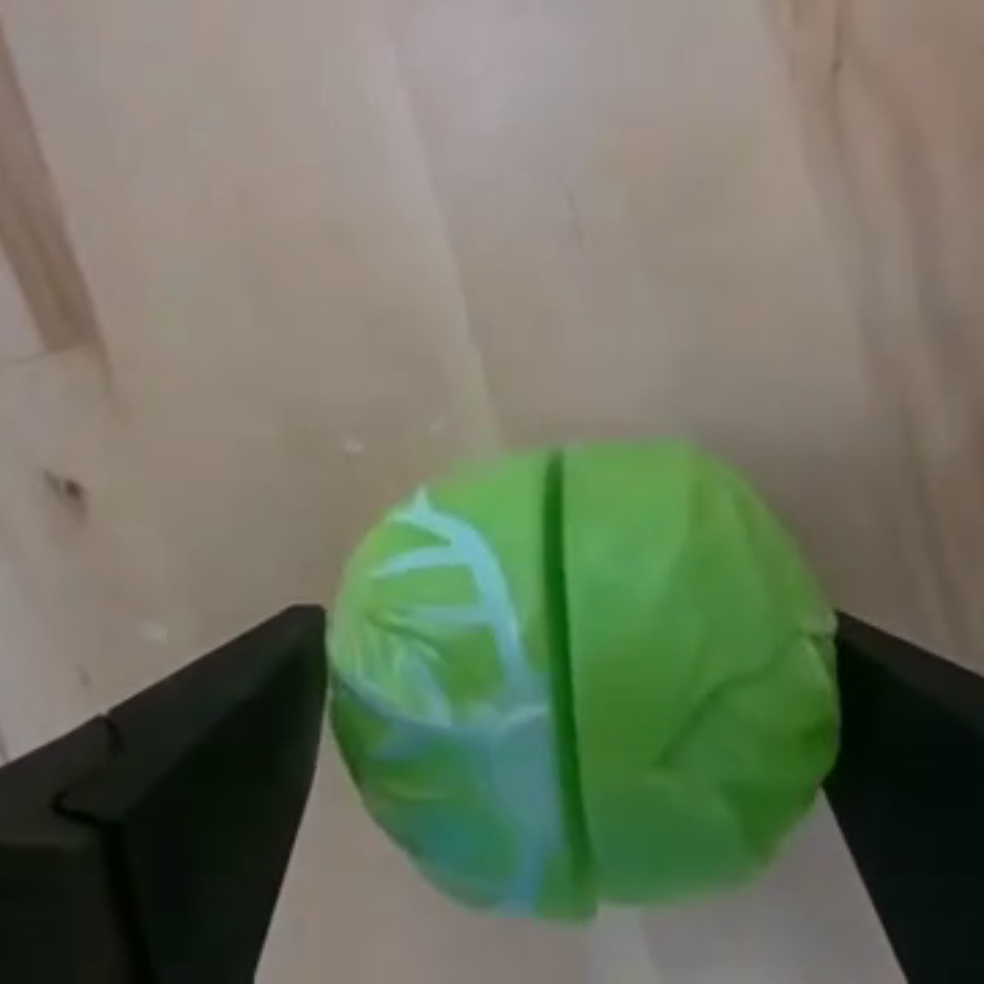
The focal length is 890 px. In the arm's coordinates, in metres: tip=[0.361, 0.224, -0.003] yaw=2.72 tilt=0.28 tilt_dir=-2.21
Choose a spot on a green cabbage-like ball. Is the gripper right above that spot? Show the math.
Green cabbage-like ball: at (578, 684)
Where the gripper would land: (584, 655)
Offset right in the image ≈ -0.005 m
Offset up in the image ≈ 0.006 m, ignoring height (the point only appears below the landing spot because of the viewpoint)
Image right, in the arm's axes = (cos(yaw), sin(yaw)) = (cos(2.72), sin(2.72)) = (-0.912, 0.409)
Image up, in the arm's axes = (-sin(yaw), cos(yaw)) = (-0.409, -0.912)
Move = offset right × image right + offset up × image up = -0.005 × (-0.912, 0.409) + 0.006 × (-0.409, -0.912) = (0.002, -0.008) m
Goal = tip + move = (0.361, 0.224) + (0.002, -0.008) = (0.363, 0.216) m
Distance to move = √(0.002² + (-0.008)²) = 0.008 m
Lined up (within 0.02 m)? 0.008 < 0.02, so yes
